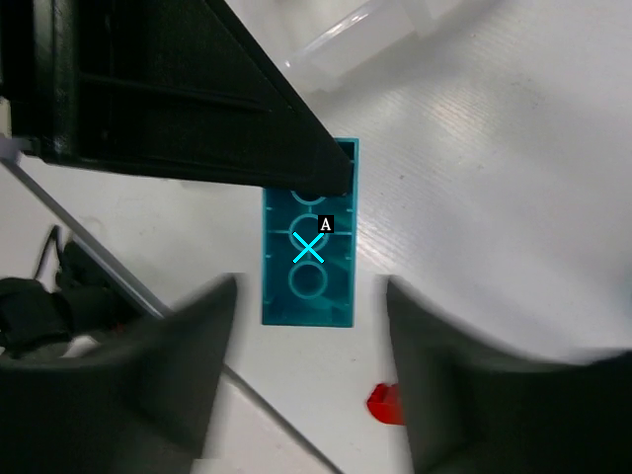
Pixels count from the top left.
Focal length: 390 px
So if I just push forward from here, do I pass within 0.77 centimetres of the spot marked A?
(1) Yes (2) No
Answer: 2
